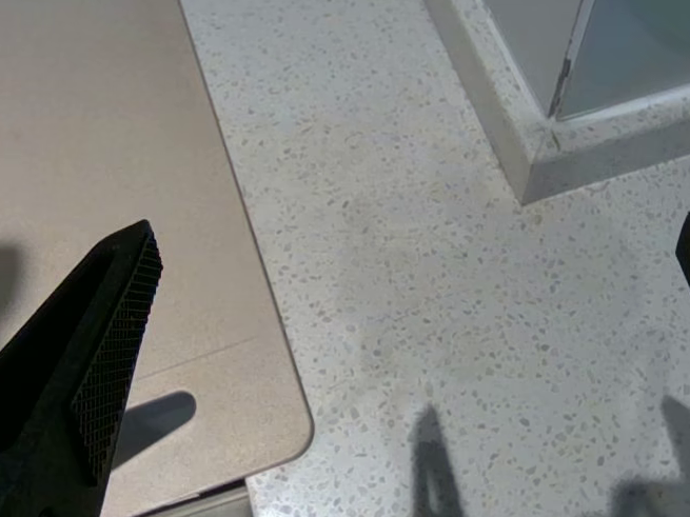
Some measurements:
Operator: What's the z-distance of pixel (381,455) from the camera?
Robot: approx. 30.6 cm
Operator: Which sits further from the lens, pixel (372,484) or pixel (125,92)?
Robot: pixel (125,92)
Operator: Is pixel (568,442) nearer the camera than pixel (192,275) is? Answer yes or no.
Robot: yes
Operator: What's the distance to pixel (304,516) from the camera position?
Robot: approx. 29.7 cm
